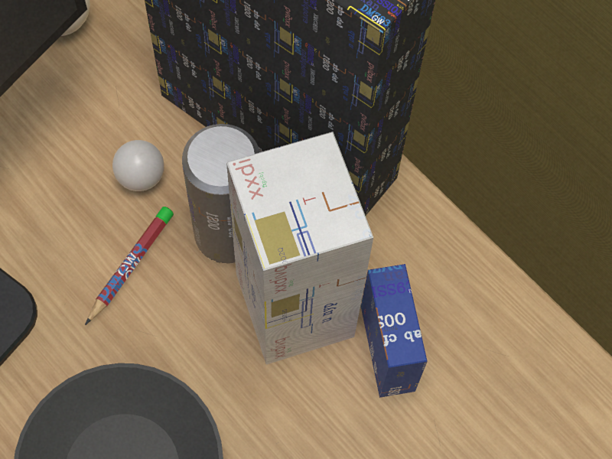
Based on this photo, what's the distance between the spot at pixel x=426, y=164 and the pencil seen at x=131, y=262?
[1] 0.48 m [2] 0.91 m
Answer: 2
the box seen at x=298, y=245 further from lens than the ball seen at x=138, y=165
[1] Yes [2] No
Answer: 2
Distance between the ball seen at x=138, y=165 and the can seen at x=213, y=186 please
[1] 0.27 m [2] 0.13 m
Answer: 2
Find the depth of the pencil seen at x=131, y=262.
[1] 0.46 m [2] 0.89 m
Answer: 2
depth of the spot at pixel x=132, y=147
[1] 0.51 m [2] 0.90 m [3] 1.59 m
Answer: 2
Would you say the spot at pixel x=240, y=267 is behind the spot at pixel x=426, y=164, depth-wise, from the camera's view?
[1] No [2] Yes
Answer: 1
